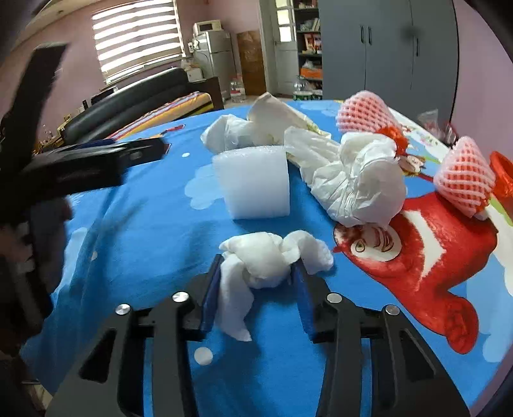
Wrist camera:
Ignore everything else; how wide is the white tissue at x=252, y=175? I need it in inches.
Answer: around 2.0 inches
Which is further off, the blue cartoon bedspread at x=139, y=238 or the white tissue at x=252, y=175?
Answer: the blue cartoon bedspread
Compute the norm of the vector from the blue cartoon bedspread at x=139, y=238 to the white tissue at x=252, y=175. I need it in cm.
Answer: around 12.6 centimeters
